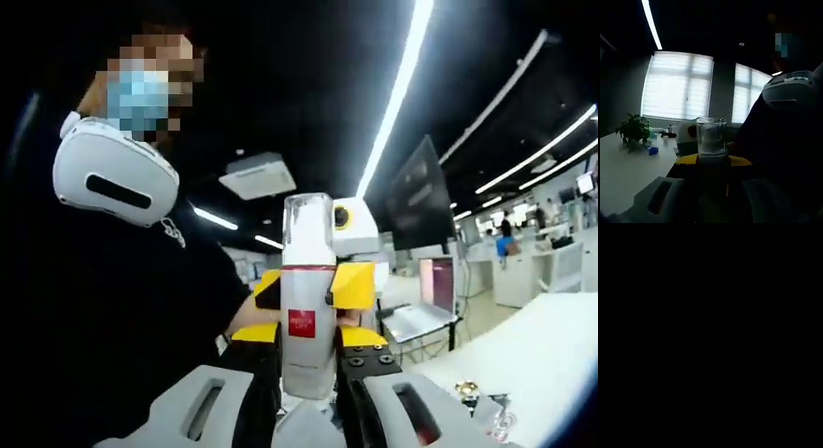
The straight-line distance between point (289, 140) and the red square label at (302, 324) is 9 feet.
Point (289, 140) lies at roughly 8 feet from the camera.
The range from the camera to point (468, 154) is 9 feet.
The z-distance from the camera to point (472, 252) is 9 feet.
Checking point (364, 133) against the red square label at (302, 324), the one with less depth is the red square label at (302, 324).
